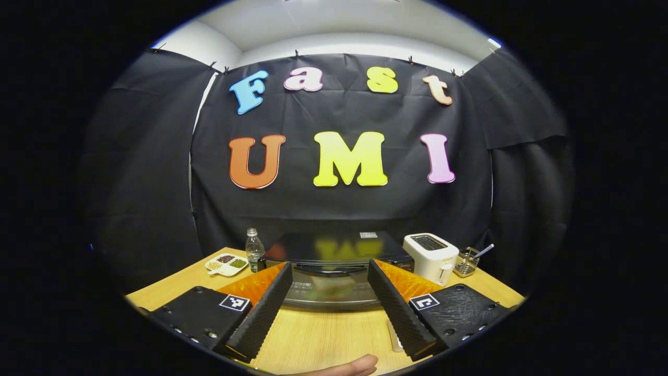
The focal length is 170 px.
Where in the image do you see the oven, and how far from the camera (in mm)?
[334,263], 276 mm

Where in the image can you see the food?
[327,288]

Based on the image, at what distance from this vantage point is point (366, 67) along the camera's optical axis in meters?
0.729

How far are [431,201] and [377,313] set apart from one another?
0.613m

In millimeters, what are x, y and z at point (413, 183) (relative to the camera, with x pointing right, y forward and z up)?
(377, 701, 42)

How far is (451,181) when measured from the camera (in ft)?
2.203

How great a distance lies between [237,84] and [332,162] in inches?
33.93

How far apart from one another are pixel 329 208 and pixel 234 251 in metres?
0.511

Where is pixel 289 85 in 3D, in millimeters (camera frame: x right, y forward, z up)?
(-240, 748, 683)

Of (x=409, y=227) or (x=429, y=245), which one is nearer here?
(x=429, y=245)

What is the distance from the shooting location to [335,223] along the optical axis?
71.5cm

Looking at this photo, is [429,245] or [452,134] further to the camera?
[452,134]

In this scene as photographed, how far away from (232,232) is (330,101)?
91.5 cm

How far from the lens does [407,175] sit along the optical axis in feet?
2.325

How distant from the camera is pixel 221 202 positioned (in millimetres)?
712

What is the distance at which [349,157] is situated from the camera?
2.437 feet

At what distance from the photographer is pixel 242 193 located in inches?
28.41

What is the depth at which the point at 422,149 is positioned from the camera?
27.65 inches

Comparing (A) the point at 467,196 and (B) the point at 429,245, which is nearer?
(B) the point at 429,245
